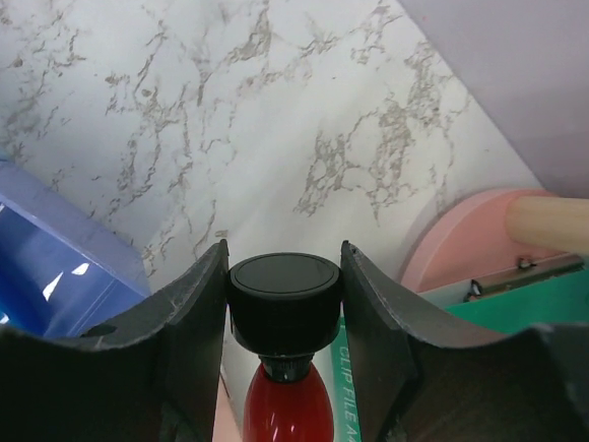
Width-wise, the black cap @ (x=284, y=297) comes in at 1.4 inches.
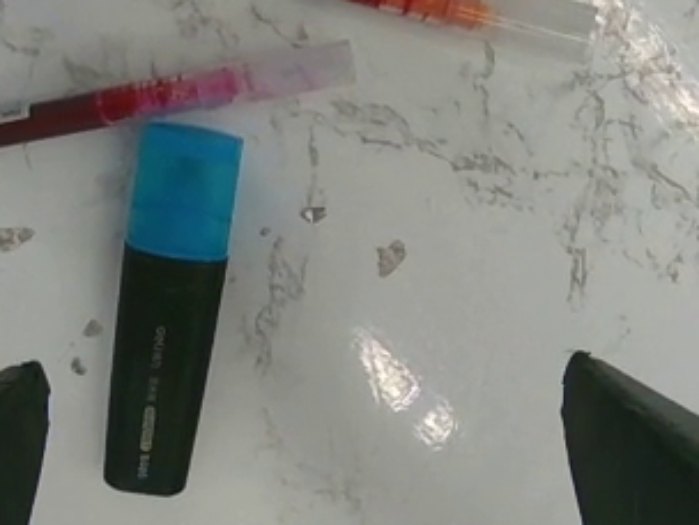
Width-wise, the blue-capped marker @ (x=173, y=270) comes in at 1.0 inches.
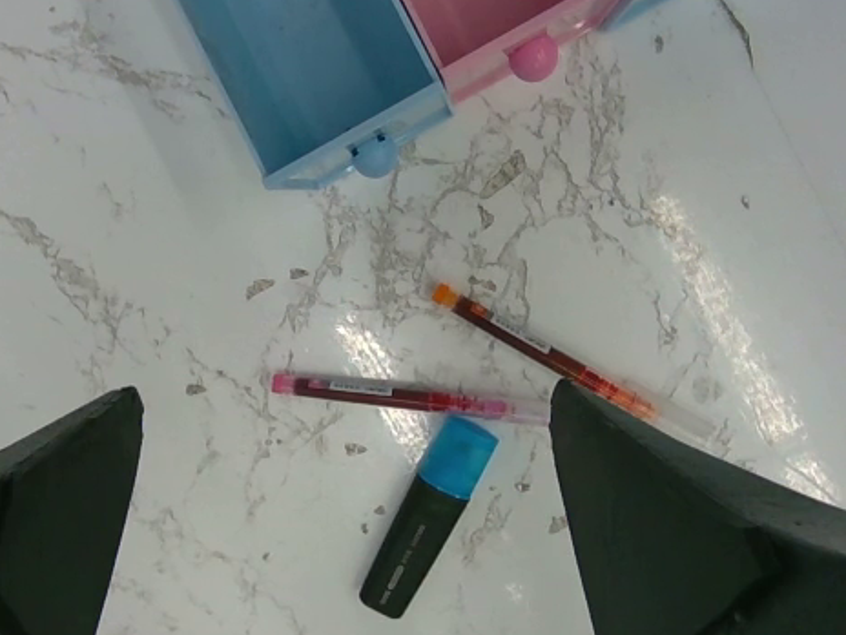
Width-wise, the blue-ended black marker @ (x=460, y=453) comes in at 1.0 inches.
